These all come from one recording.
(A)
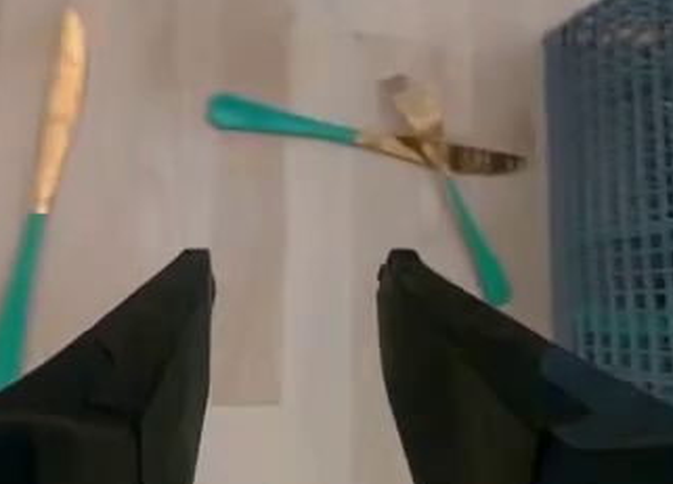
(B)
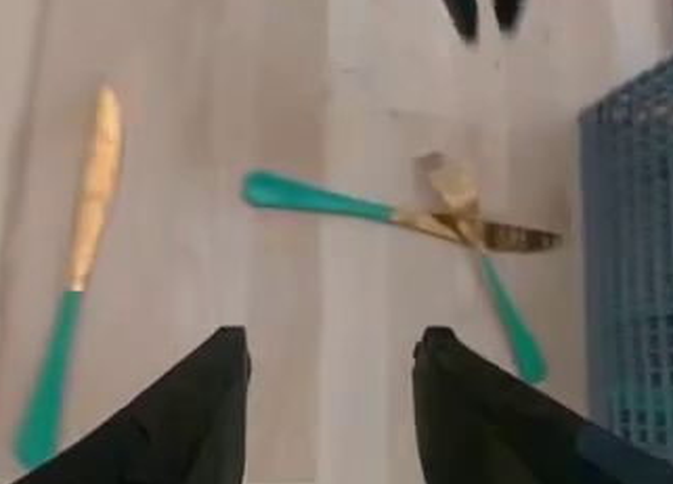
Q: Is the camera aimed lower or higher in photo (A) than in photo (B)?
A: lower
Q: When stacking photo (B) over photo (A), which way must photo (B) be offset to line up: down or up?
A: up
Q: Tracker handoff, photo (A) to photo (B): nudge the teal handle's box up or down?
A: down
